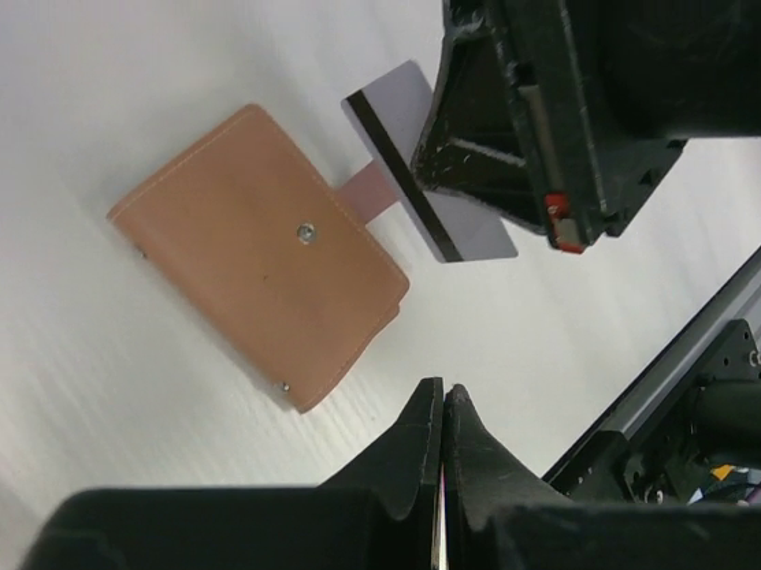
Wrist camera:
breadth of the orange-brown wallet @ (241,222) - 10.3 centimetres
